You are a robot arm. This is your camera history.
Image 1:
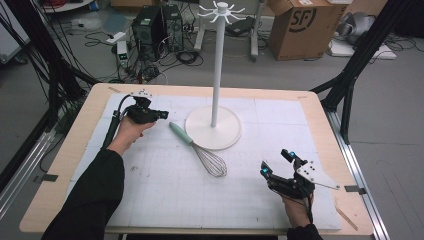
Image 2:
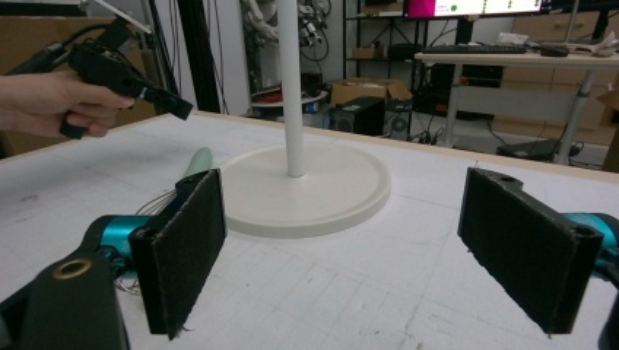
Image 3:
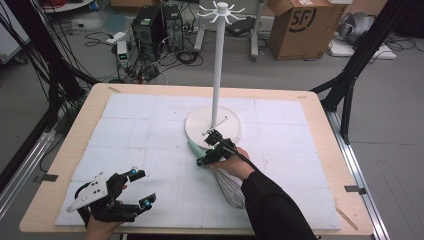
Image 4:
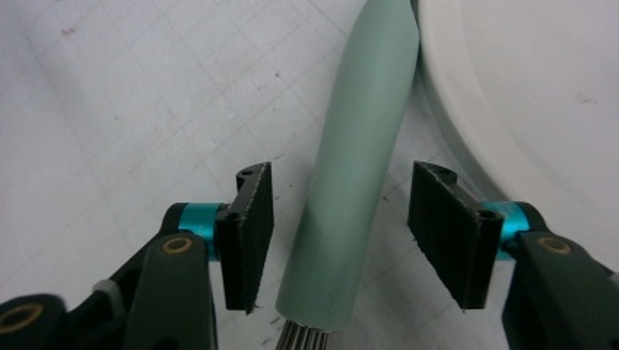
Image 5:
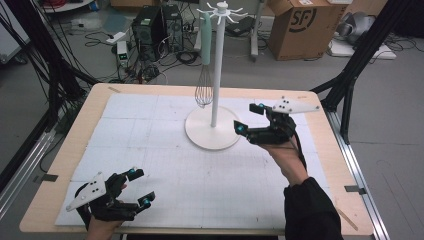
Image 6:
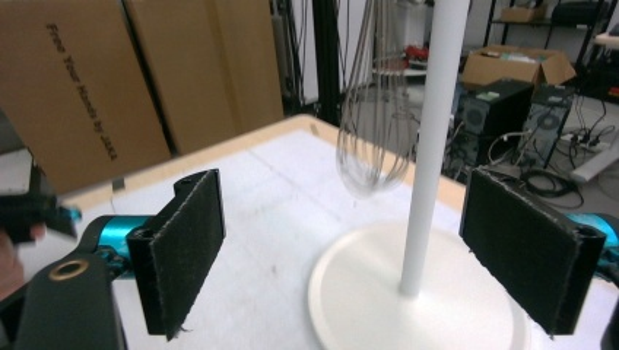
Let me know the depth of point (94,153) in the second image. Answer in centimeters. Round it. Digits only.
49
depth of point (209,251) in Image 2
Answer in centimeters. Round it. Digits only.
9
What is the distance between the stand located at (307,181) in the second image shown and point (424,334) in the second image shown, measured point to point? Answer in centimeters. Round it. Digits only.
19
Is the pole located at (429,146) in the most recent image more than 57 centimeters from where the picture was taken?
No
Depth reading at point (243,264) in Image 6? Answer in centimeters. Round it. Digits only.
38
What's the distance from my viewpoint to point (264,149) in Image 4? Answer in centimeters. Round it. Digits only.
13
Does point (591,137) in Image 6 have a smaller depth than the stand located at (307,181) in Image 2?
No
